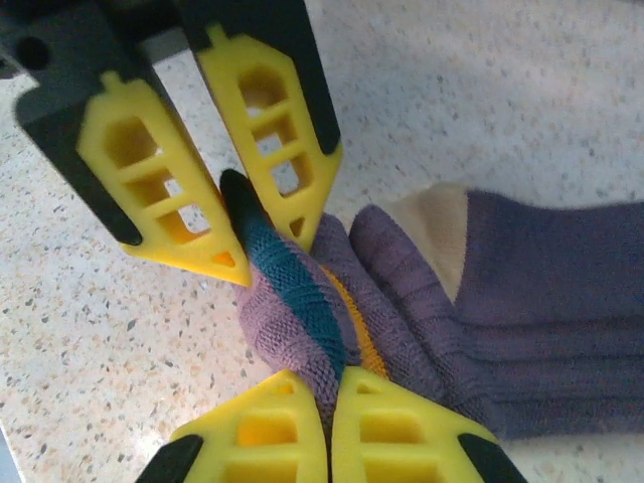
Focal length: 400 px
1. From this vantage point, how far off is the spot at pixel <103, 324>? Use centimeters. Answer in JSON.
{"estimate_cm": 17.5}
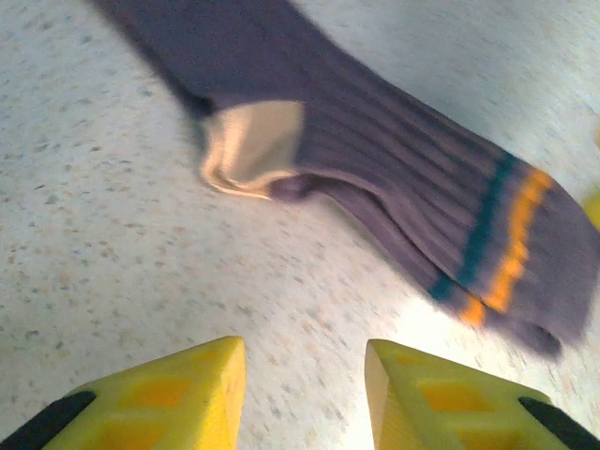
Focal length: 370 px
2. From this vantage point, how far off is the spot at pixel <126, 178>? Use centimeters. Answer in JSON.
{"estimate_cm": 15.8}
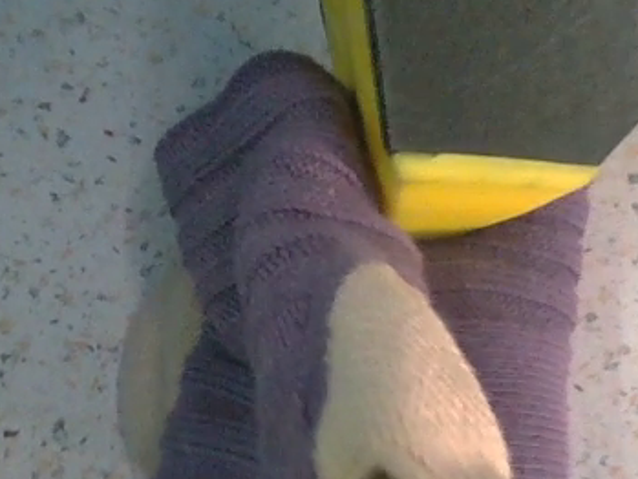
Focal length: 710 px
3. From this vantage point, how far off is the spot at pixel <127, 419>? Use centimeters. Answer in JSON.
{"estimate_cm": 16.6}
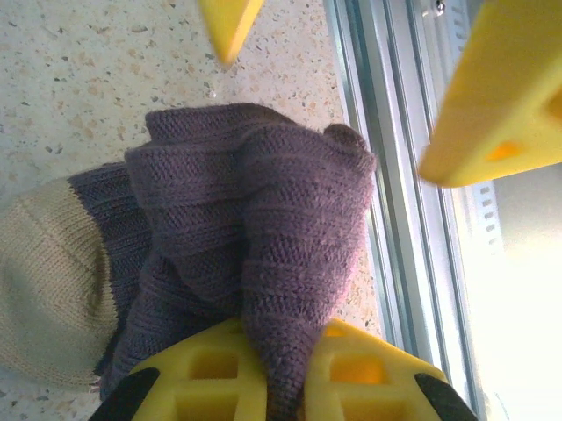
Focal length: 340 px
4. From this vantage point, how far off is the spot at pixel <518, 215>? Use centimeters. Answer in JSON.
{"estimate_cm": 33.2}
